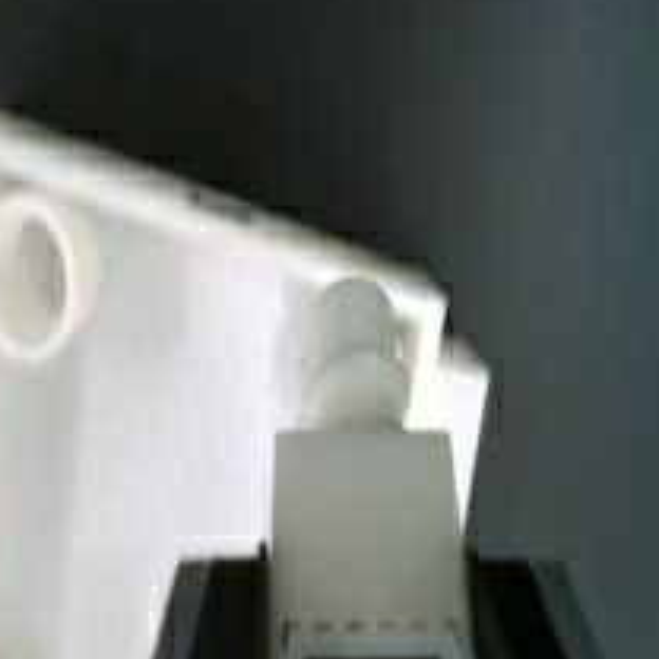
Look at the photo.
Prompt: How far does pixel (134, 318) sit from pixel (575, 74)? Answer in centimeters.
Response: 18

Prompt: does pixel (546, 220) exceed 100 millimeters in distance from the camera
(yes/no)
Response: yes

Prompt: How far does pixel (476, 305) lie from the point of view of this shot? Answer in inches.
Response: 8

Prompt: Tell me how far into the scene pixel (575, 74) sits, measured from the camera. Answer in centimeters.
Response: 20

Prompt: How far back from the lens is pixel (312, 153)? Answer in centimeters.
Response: 20

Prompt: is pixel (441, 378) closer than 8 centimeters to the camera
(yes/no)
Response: no

